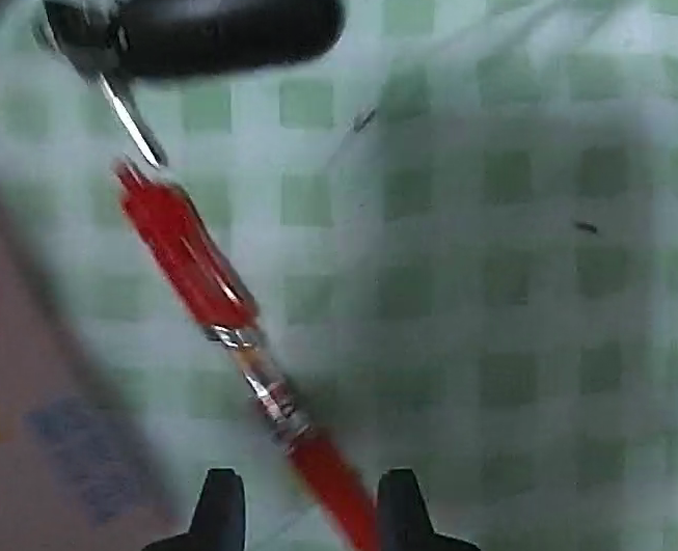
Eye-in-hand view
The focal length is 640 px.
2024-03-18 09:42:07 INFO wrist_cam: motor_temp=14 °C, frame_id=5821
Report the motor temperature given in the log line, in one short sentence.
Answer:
The motor temperature is 14 °C.
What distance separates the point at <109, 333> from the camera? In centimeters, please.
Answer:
About 16.7 centimetres.
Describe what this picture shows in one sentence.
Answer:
A blurry close-up shows a red pen-like object with a clear and silvery middle section lying on a green and white checked cloth, with a dark rounded object at the top, a pinkish-brown item at the left and two dark gripper fingers at the bottom.
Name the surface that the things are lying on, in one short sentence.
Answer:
They are on a green and white checked cloth.
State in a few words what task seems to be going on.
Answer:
Possibly picking up the red pen-like object.
